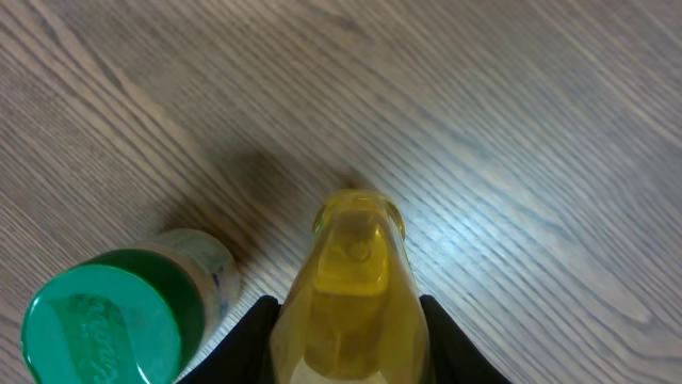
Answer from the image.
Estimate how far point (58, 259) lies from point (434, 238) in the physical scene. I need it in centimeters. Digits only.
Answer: 24.1
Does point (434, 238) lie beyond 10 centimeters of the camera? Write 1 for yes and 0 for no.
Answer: 1
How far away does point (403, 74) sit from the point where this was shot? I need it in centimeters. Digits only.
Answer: 21.0
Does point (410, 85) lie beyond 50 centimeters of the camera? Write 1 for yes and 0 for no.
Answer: 0
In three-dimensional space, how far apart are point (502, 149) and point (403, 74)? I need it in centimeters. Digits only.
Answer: 7.7
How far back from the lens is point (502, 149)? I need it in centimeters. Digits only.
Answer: 21.3
